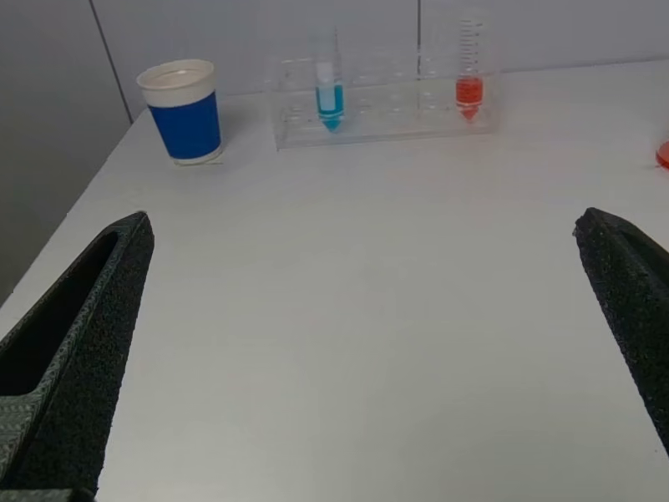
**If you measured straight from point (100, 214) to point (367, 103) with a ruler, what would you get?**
0.295 metres

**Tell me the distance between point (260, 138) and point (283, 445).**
0.395 metres

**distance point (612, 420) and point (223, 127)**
0.518 metres

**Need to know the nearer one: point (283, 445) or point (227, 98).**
point (283, 445)

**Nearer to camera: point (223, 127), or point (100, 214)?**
point (100, 214)

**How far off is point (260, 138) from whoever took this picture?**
0.618 metres

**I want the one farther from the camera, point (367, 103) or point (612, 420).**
point (367, 103)

